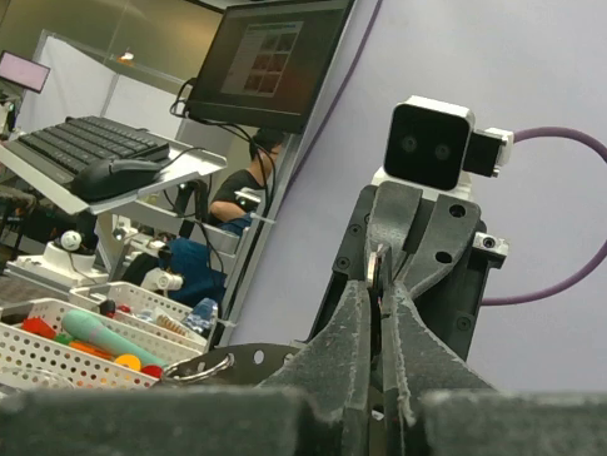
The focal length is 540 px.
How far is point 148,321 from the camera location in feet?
3.700

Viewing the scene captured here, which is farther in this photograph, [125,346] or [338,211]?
[125,346]

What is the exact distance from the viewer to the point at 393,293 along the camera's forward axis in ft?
0.423

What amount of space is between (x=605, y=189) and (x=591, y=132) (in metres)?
0.093

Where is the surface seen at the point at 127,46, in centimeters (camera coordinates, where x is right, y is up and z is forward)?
(-138.2, 144.6, 456.9)

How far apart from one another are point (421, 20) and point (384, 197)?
68.1cm

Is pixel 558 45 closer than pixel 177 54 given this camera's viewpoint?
Yes

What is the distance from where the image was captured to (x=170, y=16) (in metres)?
4.542

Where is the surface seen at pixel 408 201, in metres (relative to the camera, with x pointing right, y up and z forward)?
(0.051, 0.013, 0.258)

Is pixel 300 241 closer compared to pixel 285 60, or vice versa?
pixel 285 60

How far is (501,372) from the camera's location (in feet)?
2.646

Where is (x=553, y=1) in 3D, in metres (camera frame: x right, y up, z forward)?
(0.395, 0.358, 0.804)

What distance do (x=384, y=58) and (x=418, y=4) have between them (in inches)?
4.02

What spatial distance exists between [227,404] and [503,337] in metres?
0.850

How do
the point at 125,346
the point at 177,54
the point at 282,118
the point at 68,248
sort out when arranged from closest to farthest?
the point at 282,118 < the point at 125,346 < the point at 68,248 < the point at 177,54

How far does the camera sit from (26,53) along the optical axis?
15.345 ft

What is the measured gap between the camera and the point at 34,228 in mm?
3859

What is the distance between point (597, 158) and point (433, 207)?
664mm

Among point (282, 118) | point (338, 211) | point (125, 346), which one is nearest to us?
point (282, 118)

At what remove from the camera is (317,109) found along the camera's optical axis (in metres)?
0.870

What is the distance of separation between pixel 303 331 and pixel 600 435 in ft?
2.784

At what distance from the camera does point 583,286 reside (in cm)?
78.5

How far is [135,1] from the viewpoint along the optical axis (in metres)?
4.589
